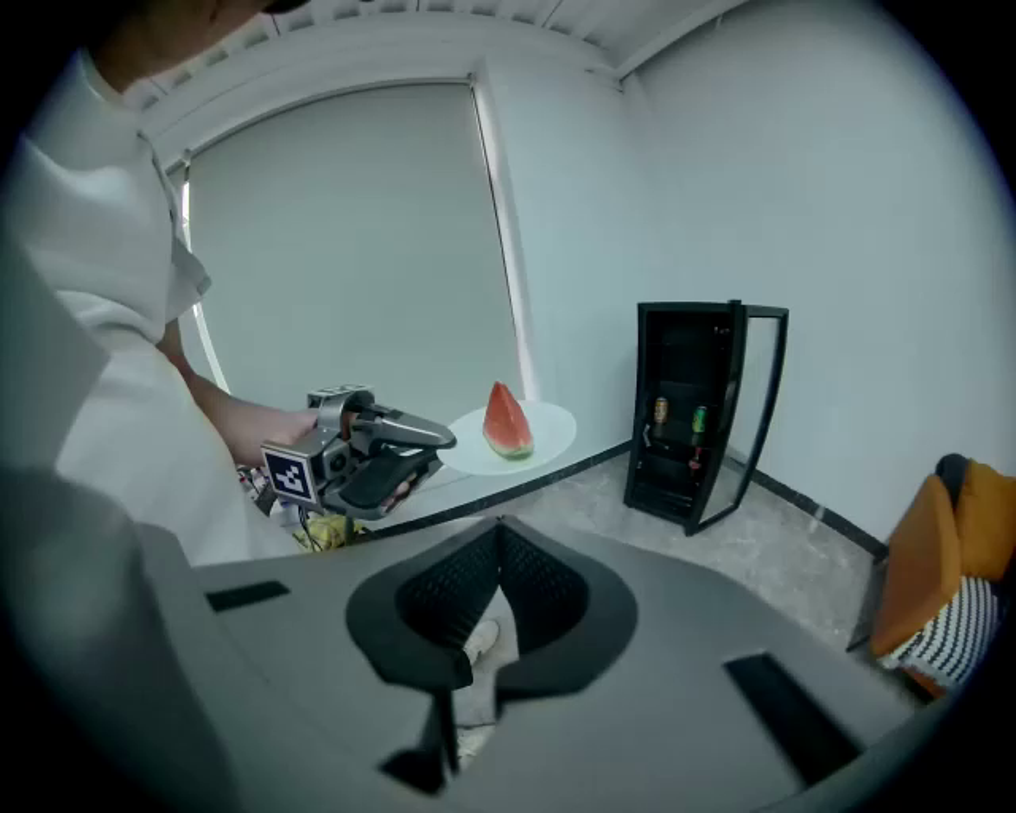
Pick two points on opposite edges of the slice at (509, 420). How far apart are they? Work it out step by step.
True size ≈ 4.4 cm
Opposite edges: (483, 433), (524, 413)
Size in pixels = √((524 - 483)² + (433 - 413)²) = 46 px
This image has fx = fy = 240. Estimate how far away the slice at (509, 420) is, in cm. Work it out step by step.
Distance = focal length · true size / size in pixels = 240 · 4.4 / 46 = 23.0 cm
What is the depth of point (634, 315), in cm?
130.5
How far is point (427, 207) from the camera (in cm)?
92.1
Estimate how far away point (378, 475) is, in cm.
20.7
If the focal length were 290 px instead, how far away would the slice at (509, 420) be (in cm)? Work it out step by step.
Distance = focal length · true size / size in pixels = 290 · 4.4 / 46 = 27.7 cm
